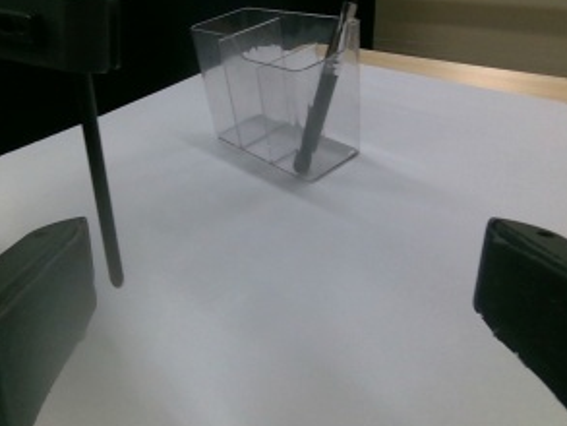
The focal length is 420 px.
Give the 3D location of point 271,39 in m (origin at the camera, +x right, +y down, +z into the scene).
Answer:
(-0.010, -0.137, 0.329)

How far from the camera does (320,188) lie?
0.303 metres

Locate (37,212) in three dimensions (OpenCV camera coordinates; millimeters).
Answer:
(-201, -1, 327)

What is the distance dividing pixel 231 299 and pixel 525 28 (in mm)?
1445

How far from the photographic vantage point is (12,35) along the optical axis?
120 millimetres

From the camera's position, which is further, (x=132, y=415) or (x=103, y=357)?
(x=103, y=357)

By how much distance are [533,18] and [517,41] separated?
7.5 cm

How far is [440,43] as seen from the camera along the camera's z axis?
150.9 cm

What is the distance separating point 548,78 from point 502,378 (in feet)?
1.229

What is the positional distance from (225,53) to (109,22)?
0.187m

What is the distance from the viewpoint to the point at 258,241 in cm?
26.7

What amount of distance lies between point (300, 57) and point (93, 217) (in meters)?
0.196

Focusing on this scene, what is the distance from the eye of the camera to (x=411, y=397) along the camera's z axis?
18.0 cm

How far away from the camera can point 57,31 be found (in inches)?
4.75

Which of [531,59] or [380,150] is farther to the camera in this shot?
[531,59]

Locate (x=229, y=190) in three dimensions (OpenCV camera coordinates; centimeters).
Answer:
(-4.1, -1.7, 31.6)

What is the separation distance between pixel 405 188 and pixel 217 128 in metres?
0.172

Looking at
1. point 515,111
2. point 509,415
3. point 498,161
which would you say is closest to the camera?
point 509,415

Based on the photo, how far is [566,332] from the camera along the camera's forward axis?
0.231ft

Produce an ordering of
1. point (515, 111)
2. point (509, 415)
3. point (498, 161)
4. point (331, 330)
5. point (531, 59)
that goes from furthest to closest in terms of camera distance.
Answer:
point (531, 59) > point (515, 111) > point (498, 161) > point (331, 330) > point (509, 415)

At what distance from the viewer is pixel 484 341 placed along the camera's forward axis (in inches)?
7.72

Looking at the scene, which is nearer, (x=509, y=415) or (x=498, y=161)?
(x=509, y=415)

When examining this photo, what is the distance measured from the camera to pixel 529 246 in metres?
0.077
